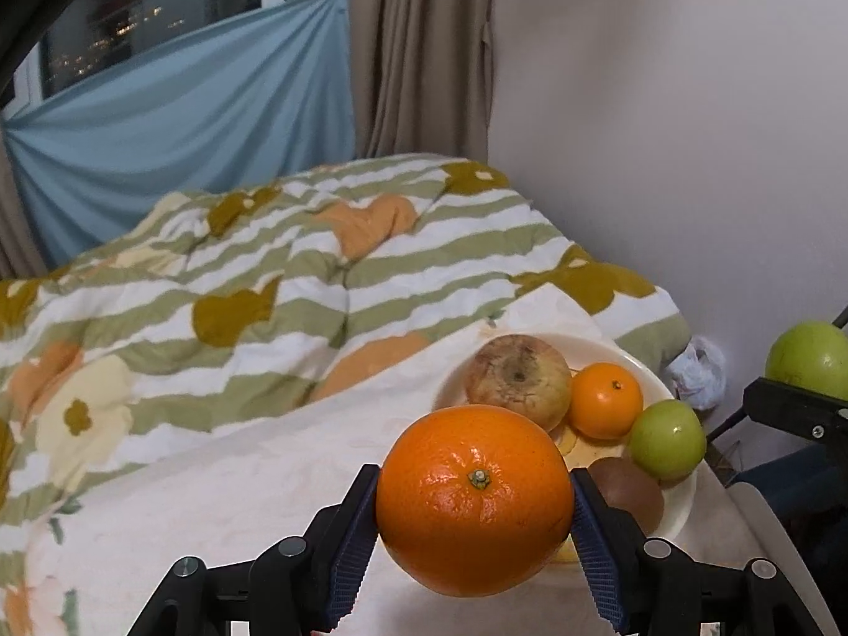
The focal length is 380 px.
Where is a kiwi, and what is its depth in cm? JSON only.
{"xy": [632, 495], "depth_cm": 21.2}
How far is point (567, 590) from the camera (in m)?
0.21
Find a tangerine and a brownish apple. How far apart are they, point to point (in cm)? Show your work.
Tangerine: at (605, 400), depth ≈ 25.1 cm
Brownish apple: at (517, 381), depth ≈ 23.8 cm
Difference across the image ≈ 6.3 cm
Depth difference = 25.1 − 23.8 = 1.3 cm
Straight-line distance = √(difference across the image² + depth difference²) = √(6.3² + 1.3²) = 6.4 cm
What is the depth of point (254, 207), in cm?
80.3
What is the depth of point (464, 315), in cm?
55.8
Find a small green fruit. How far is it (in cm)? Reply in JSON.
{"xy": [667, 440], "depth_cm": 21.9}
